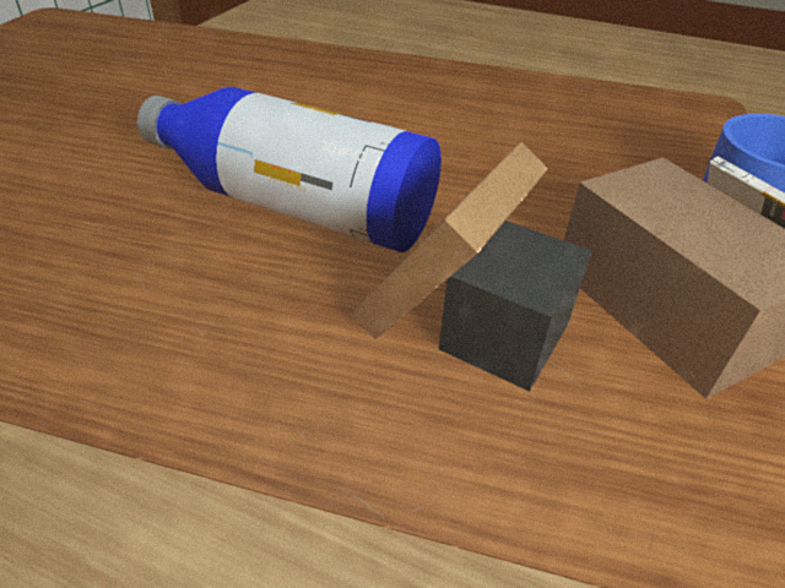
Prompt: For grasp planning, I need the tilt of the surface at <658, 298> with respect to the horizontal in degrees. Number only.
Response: 90

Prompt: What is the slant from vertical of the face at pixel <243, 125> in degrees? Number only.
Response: 54

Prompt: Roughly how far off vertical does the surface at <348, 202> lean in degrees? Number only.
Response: 11

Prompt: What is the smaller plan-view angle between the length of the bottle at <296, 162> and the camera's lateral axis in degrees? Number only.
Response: 26

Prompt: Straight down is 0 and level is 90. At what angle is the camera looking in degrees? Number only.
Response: 48

